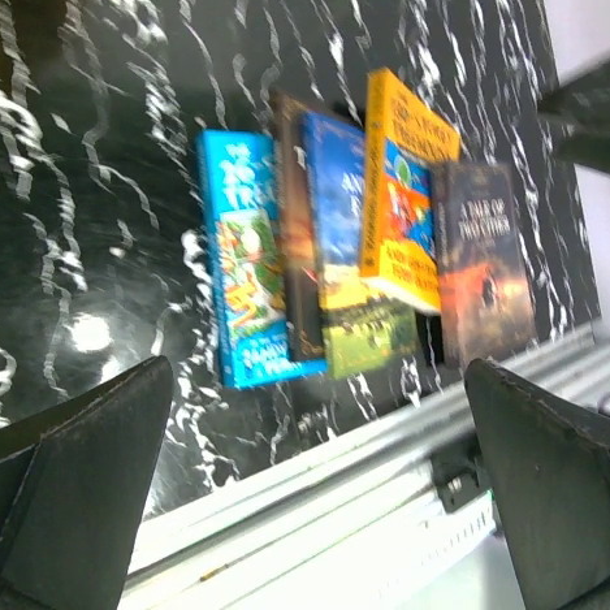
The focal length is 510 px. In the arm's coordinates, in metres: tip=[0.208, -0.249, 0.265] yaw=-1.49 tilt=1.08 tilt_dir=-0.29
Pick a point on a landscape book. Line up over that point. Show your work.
Landscape book: pixel (237, 161)
Going straight down, the gripper lands at: (122, 356)
Offset right in the image ≈ 0.072 m
Offset up in the image ≈ 0.153 m
Image right, in the arm's axes = (cos(yaw), sin(yaw)) = (cos(-1.49), sin(-1.49)) = (0.081, -0.997)
Image up, in the arm's axes = (-sin(yaw), cos(yaw)) = (0.997, 0.081)
Move = offset right × image right + offset up × image up = 0.072 × (0.081, -0.997) + 0.153 × (0.997, 0.081) = (0.158, -0.059) m
New position = tip + move = (0.208, -0.249) + (0.158, -0.059) = (0.366, -0.308) m
Length of the move = √(0.158² + (-0.059)²) = 0.169 m
Lined up already (within 0.02 m)? 0.169 ≥ 0.02, so no
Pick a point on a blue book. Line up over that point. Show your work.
Blue book: pixel (370, 329)
Going straight down, the gripper lands at: (122, 356)
Offset right in the image ≈ 0.189 m
Offset up in the image ≈ 0.025 m
Image right, in the arm's axes = (cos(yaw), sin(yaw)) = (cos(-1.49), sin(-1.49)) = (0.081, -0.997)
Image up, in the arm's axes = (-sin(yaw), cos(yaw)) = (0.997, 0.081)
Move = offset right × image right + offset up × image up = 0.189 × (0.081, -0.997) + 0.025 × (0.997, 0.081) = (0.040, -0.186) m
New position = tip + move = (0.208, -0.249) + (0.040, -0.186) = (0.248, -0.435) m
Length of the move = √(0.040² + (-0.186)²) = 0.190 m
Lined up already (within 0.02 m)? 0.190 ≥ 0.02, so no
